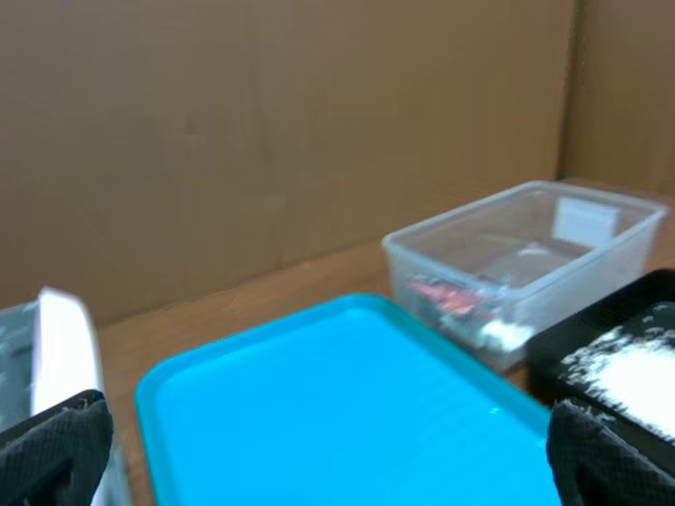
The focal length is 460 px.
### What's the depth of the tub located at (x=528, y=260) in this frame in millimetres?
~669 mm

### Which is closer to the camera if you compare the teal tray located at (x=331, y=409) and the point at (x=124, y=321)?
the teal tray located at (x=331, y=409)

### The point at (x=241, y=155) — depth in millimetres?
~616 mm

### Estimate the camera's range to the rice located at (x=654, y=371). Use millimetres.
~437 mm

### Depth ordering question: the point at (x=342, y=435) in front of the point at (x=411, y=234) relative to the camera? Write 1 for yes and 0 for no.
1

### Which is nearer in depth, the point at (x=480, y=271) or the point at (x=592, y=51)?
the point at (x=480, y=271)

### Work out how far the point at (x=512, y=225) is from the camera's viewpoint. Use millimetres.
~675 mm

